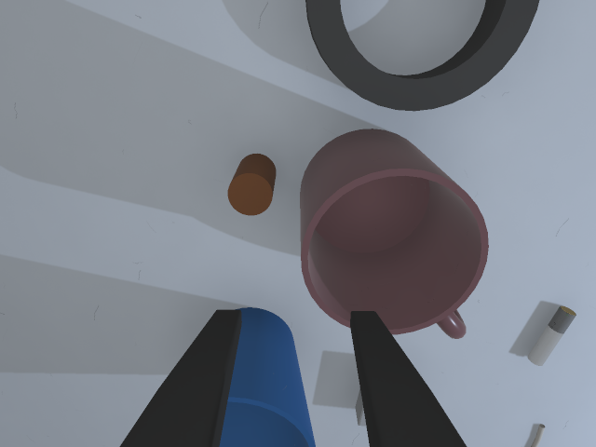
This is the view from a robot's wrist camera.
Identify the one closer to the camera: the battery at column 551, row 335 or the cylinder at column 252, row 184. the cylinder
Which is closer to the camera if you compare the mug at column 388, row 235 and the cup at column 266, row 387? the cup
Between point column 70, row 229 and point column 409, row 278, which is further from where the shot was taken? point column 70, row 229
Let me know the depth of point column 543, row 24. 0.222 meters
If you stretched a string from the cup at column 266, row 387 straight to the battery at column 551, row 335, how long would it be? 0.199 meters
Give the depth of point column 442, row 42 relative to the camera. 0.225 meters
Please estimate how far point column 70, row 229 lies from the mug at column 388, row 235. 0.197 meters
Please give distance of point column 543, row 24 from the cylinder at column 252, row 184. 0.170 meters
